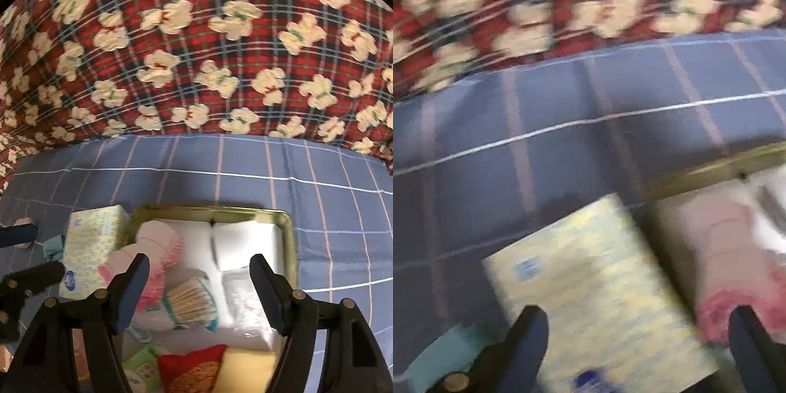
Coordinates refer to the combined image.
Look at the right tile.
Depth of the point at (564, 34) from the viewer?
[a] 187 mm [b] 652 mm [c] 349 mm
c
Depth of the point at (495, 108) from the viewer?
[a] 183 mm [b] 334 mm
b
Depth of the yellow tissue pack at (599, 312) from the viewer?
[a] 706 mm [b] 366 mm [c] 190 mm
c
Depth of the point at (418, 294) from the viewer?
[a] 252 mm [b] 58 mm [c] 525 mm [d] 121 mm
a
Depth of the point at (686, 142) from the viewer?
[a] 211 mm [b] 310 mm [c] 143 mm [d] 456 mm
b
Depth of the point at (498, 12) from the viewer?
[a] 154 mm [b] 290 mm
b
